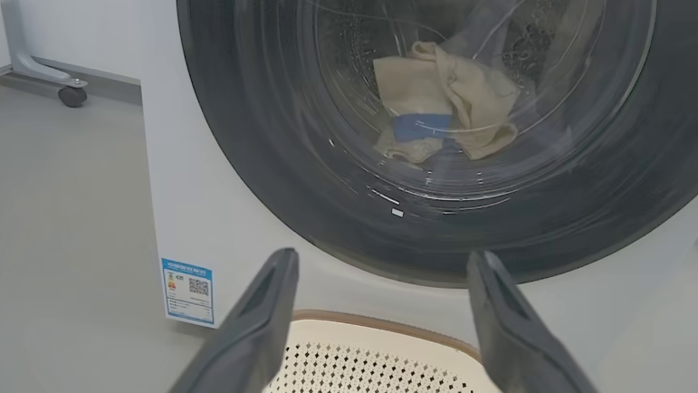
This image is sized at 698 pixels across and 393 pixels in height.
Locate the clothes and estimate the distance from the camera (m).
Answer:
(449, 103), 0.502 m

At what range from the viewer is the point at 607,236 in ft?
1.327

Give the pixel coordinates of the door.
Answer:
[235, 62]

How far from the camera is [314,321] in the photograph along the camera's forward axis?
1.729ft

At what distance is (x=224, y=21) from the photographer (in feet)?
1.257

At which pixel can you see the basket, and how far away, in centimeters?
(382, 371), 55.5 centimeters

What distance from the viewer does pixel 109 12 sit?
1123 millimetres

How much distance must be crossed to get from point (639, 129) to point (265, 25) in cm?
34.0

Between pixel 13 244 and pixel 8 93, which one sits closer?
pixel 13 244

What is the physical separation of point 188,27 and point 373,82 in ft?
0.663

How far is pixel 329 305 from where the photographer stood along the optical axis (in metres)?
0.562

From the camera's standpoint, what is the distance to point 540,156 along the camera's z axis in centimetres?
43.9

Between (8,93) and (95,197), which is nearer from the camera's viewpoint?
(95,197)

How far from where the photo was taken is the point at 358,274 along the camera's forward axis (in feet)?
1.733

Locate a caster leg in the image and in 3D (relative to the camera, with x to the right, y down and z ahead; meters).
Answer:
(65, 90), at (-0.742, -0.278, 1.217)

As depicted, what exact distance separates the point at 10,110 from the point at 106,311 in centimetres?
77.7

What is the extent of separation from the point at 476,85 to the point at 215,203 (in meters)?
0.319

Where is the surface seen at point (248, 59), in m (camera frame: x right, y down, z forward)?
(-0.088, -0.120, 0.404)

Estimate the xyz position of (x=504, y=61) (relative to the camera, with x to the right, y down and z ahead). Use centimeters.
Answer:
(16.6, -14.4, 46.9)

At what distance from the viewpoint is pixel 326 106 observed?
1.456 ft

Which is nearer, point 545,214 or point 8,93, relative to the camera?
point 545,214
